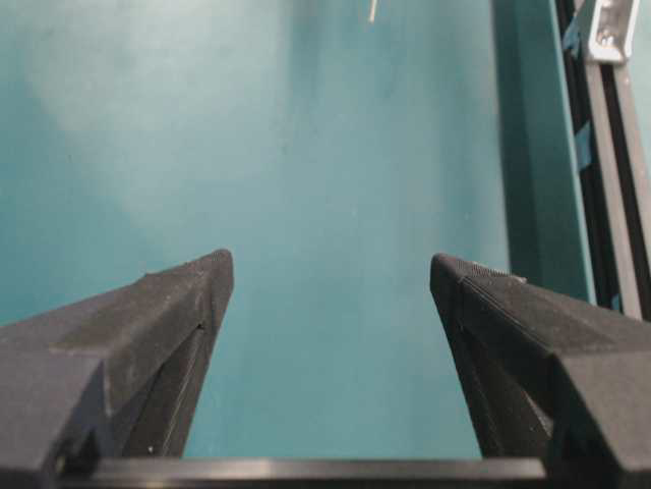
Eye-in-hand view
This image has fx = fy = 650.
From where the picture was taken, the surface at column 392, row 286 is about 26.5 cm away.
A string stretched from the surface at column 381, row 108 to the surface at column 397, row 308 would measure 10.0 cm.
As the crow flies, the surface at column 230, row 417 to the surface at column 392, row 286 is 8.2 cm.
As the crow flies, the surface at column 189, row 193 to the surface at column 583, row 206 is 16.6 cm.
